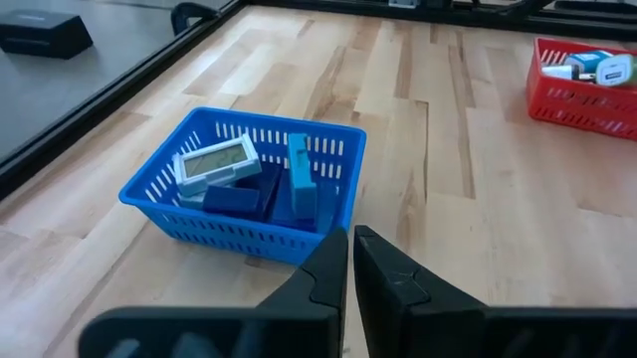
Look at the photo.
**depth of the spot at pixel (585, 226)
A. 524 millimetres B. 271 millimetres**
B

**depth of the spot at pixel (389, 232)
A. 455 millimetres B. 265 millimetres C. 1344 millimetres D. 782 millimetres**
B

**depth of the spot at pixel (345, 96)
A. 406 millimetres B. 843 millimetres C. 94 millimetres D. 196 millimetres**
A

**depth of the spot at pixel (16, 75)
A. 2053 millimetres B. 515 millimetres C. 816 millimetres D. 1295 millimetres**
A

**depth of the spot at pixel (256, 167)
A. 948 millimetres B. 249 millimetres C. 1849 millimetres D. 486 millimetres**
B

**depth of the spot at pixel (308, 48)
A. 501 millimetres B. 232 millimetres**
A

